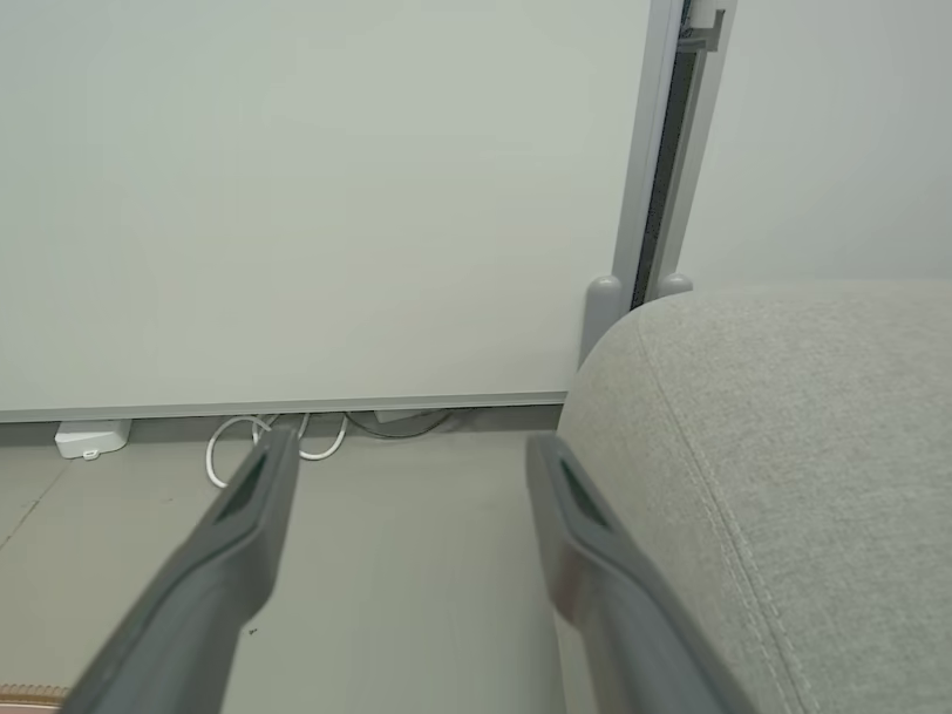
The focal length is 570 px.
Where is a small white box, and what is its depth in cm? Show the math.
Pixel: (85, 437)
Edges: (55, 441), (127, 439)
Size in the image = √((127 − 55)² + (441 − 439)²) = 72 px
Actual size ≈ 9.8 cm
Depth = focal length × actual size / size in the image = 570 × 9.8 / 72 = 77.6 cm
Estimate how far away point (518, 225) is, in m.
0.623
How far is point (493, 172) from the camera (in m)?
0.590
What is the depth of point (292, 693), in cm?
52.9
